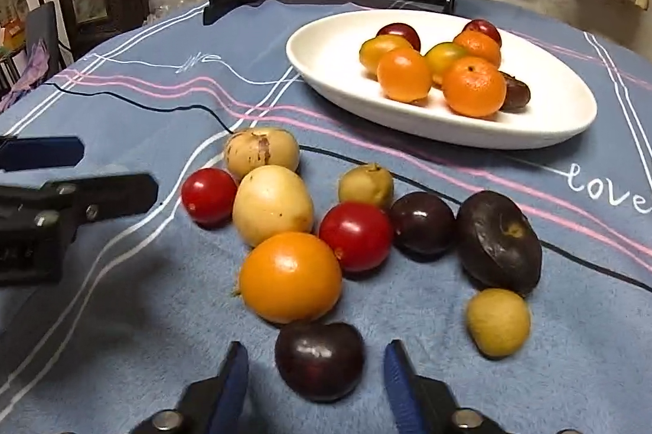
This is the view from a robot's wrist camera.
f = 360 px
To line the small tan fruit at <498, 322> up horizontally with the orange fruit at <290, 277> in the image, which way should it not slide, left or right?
Right
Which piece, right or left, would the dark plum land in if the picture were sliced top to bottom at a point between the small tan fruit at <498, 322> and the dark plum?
Left
